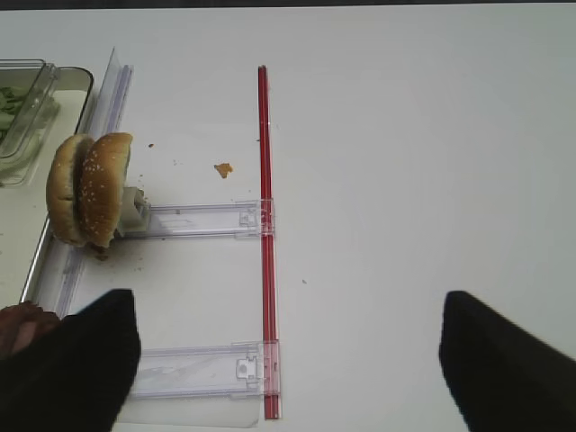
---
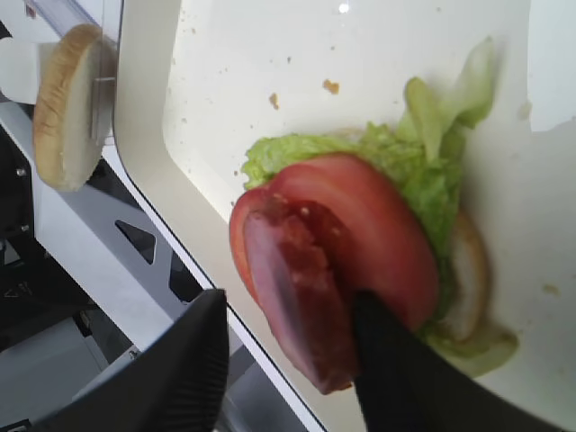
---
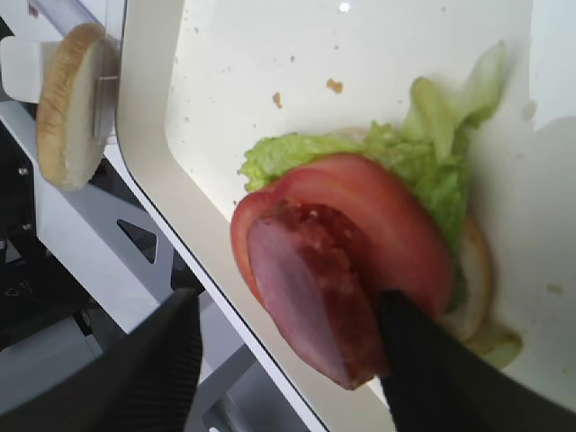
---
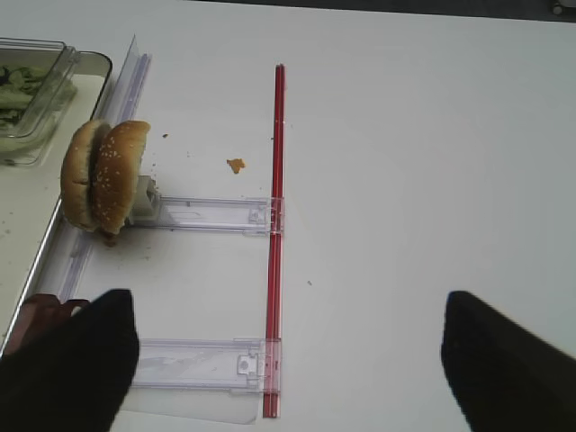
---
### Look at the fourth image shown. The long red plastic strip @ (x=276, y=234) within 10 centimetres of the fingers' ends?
No.

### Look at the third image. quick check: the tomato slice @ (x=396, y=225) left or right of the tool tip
Looks like right.

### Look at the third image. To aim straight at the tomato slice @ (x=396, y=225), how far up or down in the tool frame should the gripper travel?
You need 2.7 centimetres up.

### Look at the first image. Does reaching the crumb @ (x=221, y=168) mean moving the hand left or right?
Left, I think.

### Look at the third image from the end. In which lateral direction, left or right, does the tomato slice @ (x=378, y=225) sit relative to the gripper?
Confirmed: right.

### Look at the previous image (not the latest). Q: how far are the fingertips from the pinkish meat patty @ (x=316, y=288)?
The fingertips are 1.6 centimetres from the pinkish meat patty @ (x=316, y=288).

